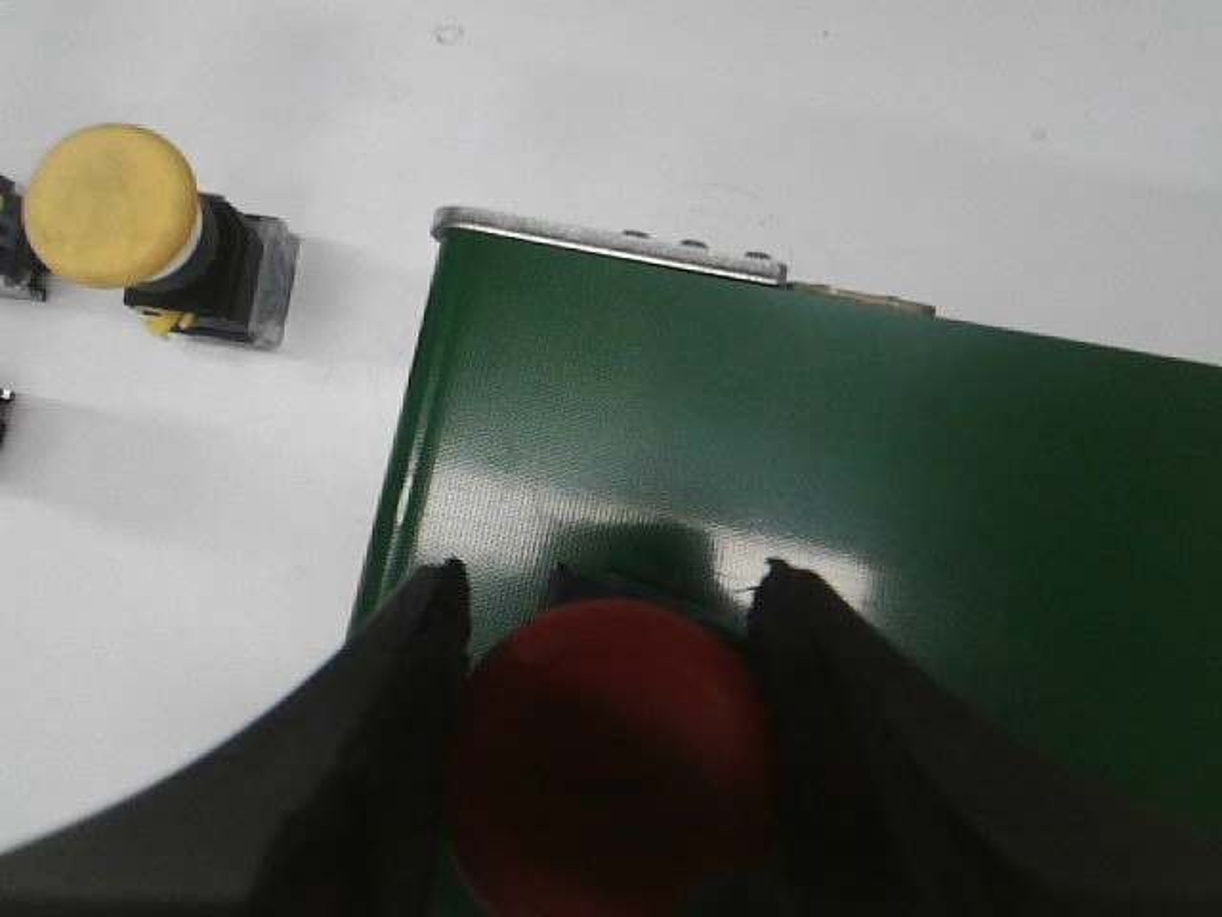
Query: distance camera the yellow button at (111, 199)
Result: around 8.1 in
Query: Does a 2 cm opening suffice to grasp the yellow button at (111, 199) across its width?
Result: no
